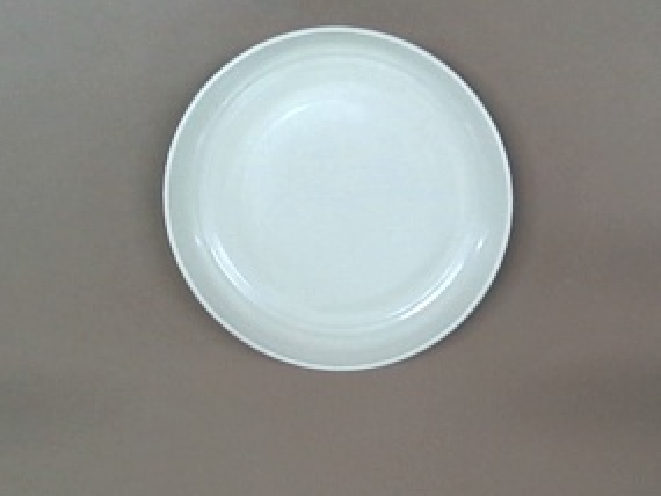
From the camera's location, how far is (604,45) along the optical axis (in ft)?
1.676

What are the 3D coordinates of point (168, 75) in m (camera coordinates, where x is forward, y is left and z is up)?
(0.535, 0.092, 0.099)

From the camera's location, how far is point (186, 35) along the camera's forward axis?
52.9cm

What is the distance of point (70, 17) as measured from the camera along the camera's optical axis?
533 mm

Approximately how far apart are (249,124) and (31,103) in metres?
0.127

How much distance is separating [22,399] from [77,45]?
22.2 cm

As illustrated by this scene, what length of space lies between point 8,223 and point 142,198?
82 millimetres

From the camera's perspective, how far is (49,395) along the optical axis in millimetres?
580

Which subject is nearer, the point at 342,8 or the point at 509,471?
the point at 342,8

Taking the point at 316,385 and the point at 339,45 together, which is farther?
the point at 316,385

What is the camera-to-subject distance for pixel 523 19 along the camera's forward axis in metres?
0.512

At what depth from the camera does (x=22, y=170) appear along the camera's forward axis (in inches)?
21.75

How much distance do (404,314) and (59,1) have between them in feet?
0.873

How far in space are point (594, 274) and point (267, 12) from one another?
0.247 meters

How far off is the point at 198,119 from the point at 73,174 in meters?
0.090

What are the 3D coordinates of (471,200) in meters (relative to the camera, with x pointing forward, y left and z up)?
(0.524, -0.084, 0.028)

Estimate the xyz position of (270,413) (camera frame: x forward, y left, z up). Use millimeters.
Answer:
(571, 37, -105)

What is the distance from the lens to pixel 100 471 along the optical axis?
0.588 m

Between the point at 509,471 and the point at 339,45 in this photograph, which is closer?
the point at 339,45

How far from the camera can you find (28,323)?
22.49 inches

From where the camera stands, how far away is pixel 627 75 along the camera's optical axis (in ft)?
1.683
